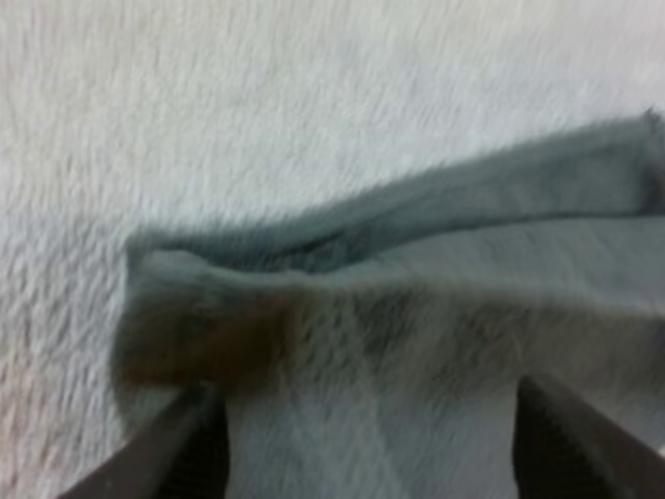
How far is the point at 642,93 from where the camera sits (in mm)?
289

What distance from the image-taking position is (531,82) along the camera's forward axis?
9.38 inches

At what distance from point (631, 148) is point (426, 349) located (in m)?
0.124

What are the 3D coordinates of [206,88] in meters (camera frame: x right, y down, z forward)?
(-0.035, -0.043, 0.159)

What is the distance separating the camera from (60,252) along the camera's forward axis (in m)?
0.138

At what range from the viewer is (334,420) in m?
0.120

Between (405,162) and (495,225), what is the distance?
47 millimetres

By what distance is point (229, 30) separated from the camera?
163mm

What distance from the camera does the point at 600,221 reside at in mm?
191

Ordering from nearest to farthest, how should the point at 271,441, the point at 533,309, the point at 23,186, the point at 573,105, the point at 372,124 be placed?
the point at 271,441
the point at 23,186
the point at 533,309
the point at 372,124
the point at 573,105

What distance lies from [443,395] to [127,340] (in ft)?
0.226

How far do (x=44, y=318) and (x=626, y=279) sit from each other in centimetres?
15.6

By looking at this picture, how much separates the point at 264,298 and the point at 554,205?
10.1cm

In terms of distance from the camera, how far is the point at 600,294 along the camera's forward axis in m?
0.176

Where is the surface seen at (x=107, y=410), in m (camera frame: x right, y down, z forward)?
(-0.049, 0.031, 0.132)

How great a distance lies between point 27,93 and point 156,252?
0.042 meters

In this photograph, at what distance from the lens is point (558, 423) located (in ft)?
0.227

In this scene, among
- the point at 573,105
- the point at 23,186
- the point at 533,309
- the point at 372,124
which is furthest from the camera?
the point at 573,105

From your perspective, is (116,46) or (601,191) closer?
(116,46)

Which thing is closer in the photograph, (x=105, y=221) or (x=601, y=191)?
(x=105, y=221)

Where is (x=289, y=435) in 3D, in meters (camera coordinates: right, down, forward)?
(-0.010, 0.032, 0.115)

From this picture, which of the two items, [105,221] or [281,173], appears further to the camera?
[281,173]

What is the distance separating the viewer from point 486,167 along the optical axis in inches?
7.44
